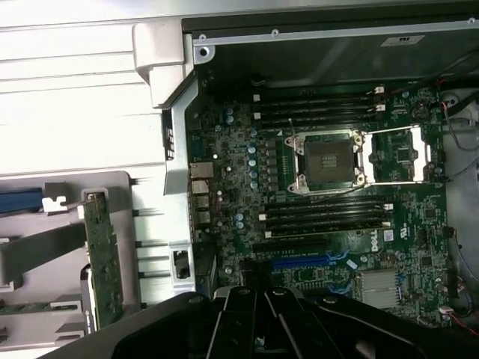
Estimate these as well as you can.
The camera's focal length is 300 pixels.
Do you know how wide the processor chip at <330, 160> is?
Somewhere near 5.7 cm.
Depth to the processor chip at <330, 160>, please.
Roughly 35.0 cm.
